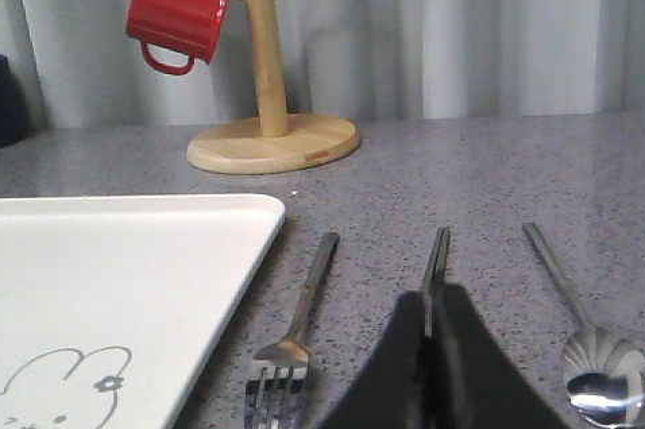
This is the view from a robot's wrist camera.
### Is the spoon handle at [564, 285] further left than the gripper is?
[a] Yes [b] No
b

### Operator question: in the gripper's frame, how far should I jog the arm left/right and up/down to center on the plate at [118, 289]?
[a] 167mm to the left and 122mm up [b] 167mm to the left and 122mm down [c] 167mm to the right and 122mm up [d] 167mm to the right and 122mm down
b

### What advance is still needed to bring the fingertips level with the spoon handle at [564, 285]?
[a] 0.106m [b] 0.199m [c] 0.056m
b

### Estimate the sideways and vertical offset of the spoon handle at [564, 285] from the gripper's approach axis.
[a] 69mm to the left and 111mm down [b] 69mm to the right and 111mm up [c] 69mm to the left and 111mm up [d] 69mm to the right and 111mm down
d

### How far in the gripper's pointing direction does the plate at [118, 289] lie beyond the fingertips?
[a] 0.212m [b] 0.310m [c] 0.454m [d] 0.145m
a

